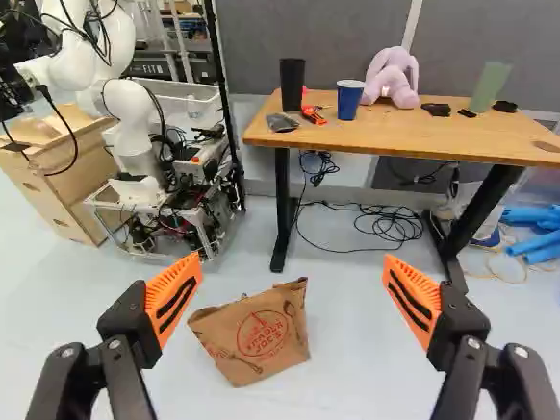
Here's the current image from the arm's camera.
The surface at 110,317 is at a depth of 11.5 cm.
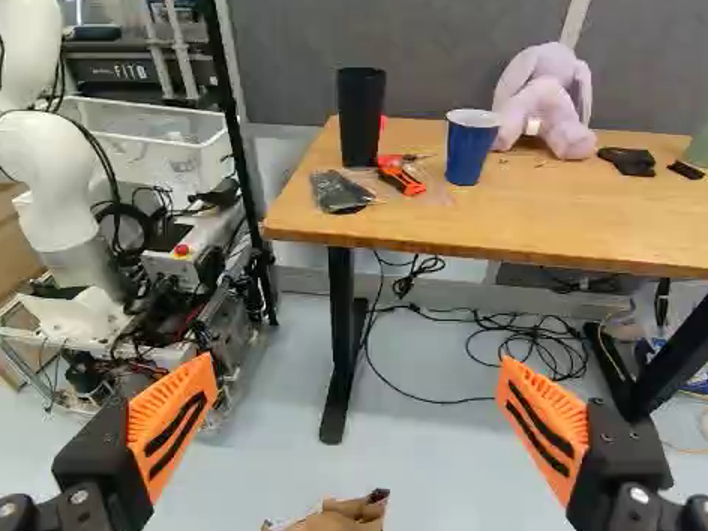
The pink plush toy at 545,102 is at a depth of 74.7 cm.
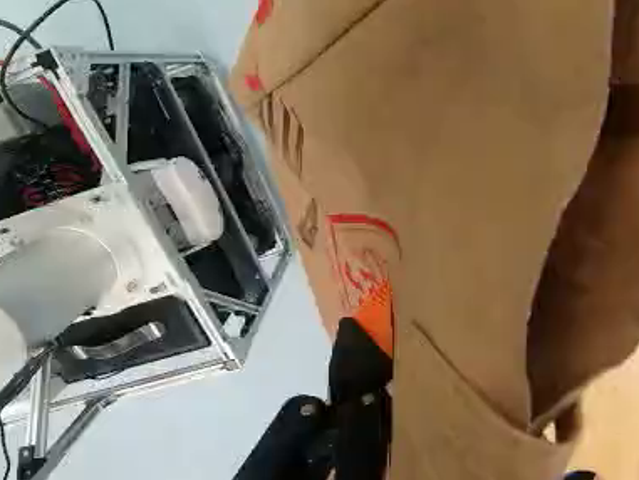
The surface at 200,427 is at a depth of 167.4 cm.
